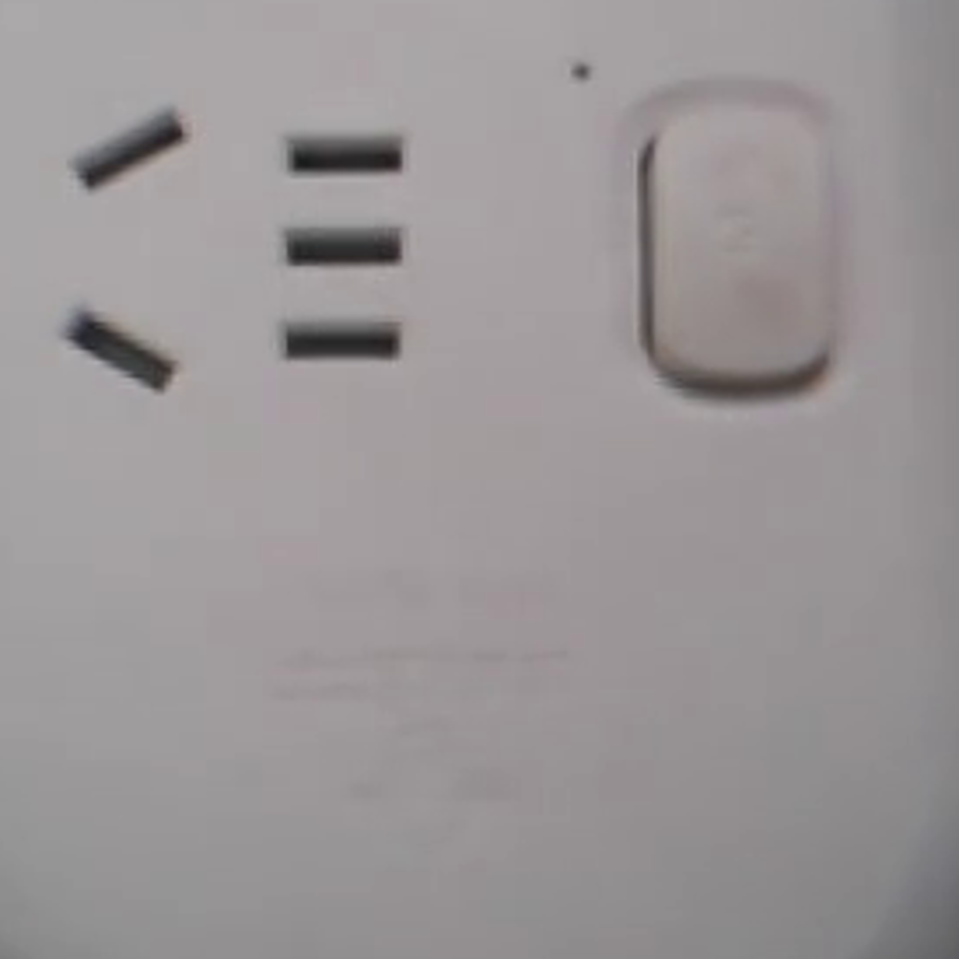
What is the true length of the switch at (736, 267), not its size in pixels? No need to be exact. ~2 centimetres.
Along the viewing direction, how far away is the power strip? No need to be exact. ~10 centimetres.
